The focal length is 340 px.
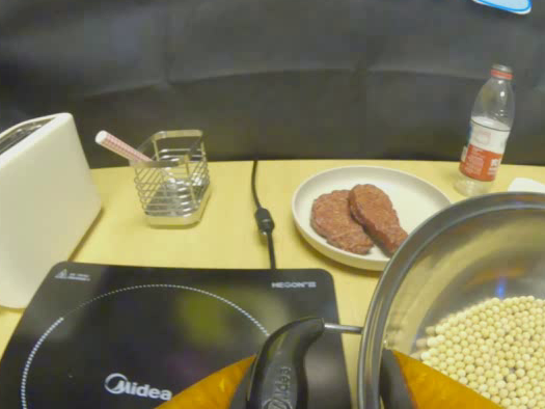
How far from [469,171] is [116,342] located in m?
0.51

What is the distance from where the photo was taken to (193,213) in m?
0.43

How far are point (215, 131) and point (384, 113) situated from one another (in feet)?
0.96

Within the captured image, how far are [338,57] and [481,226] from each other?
1.370ft

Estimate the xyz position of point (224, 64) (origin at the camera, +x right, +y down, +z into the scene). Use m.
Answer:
(-0.082, -0.253, 0.487)

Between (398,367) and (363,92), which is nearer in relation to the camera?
(398,367)

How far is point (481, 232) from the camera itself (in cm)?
17.9

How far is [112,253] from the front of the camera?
388 mm

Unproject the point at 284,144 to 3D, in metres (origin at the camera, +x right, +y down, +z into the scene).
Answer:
(0.020, -0.118, 0.570)

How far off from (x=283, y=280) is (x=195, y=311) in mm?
79

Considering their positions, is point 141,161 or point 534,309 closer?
point 534,309

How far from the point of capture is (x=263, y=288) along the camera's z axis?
0.860 feet

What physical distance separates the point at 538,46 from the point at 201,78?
0.63 meters

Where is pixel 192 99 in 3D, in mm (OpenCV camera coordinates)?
(-137, -198, 518)

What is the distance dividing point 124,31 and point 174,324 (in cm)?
50.0

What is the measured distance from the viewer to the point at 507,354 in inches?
5.85

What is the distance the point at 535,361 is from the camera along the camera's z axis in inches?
5.39

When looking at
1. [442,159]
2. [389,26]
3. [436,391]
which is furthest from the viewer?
[442,159]

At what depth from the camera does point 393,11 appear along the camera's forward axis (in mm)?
430

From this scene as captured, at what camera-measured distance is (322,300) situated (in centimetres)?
25.0

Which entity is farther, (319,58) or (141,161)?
(319,58)

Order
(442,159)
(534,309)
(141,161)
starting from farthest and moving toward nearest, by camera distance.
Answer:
1. (442,159)
2. (141,161)
3. (534,309)

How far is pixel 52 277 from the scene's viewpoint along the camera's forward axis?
27.5 centimetres
